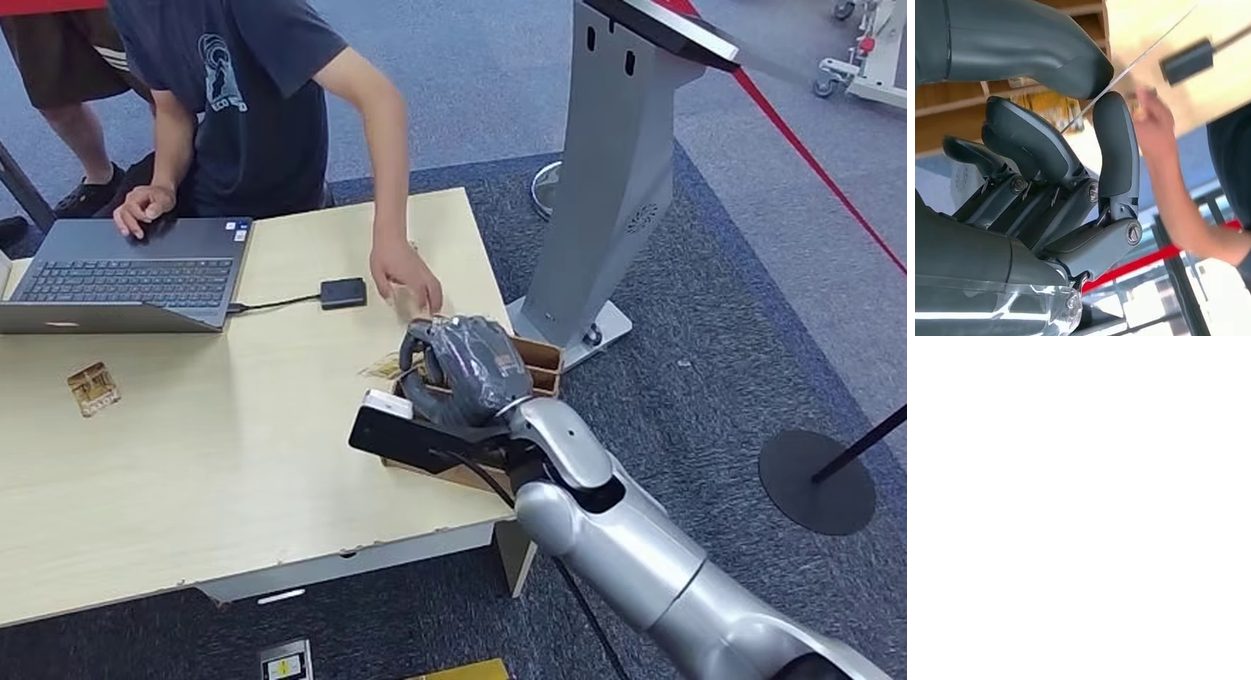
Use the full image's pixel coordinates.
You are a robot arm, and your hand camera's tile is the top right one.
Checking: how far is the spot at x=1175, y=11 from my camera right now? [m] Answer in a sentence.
The distance from the camera to the spot at x=1175, y=11 is 0.387 m.
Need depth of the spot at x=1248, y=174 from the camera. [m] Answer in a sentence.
The spot at x=1248, y=174 lies at roughly 0.689 m from the camera.
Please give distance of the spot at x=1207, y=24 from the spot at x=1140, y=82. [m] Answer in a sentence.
The vector from the spot at x=1207, y=24 to the spot at x=1140, y=82 has a length of 0.121 m.
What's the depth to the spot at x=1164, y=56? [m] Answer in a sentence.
The camera is separated from the spot at x=1164, y=56 by 0.450 m.
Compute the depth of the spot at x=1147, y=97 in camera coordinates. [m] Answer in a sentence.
Relative to the camera, the spot at x=1147, y=97 sits at a depth of 0.466 m.
